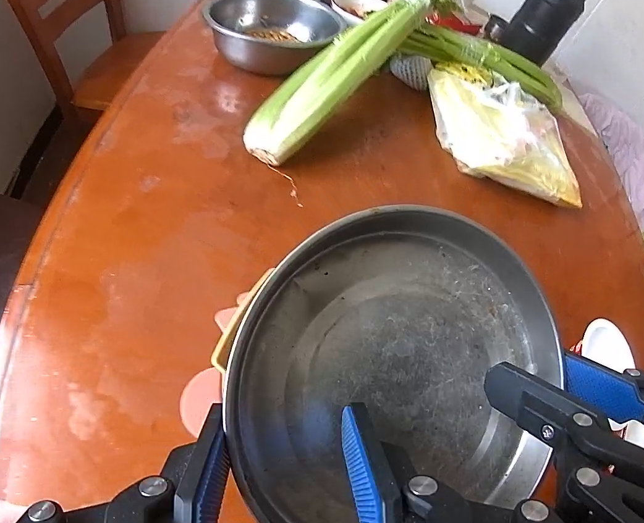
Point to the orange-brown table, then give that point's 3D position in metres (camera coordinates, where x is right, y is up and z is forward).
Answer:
(123,254), at (-0.151, 0.009, 0.265)

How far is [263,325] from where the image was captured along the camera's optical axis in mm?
119

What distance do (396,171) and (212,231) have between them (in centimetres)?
19.6

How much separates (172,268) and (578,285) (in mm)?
443

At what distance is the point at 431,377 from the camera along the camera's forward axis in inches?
5.50

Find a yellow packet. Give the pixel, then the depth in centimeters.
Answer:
[500, 138], 36.9 centimeters

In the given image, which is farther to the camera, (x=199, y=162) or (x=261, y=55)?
(x=261, y=55)

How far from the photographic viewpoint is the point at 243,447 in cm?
10.5

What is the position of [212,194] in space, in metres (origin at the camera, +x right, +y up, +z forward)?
(-0.091, 0.058, 0.310)

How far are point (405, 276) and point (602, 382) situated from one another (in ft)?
0.311

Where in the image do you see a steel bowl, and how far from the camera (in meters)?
(271, 29), 0.428 meters

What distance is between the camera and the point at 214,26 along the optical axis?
0.338 meters

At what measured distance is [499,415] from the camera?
0.142 m

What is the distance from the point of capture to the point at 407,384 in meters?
0.137

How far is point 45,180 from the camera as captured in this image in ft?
3.376

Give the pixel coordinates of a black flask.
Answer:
(547, 13)

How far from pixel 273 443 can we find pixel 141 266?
7.89 inches

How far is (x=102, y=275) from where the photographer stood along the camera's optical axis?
0.828 feet

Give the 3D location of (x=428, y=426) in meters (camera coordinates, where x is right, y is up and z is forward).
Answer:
(0.043, -0.063, 0.134)

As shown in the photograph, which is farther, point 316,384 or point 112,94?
point 112,94

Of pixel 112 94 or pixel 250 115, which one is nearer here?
pixel 250 115
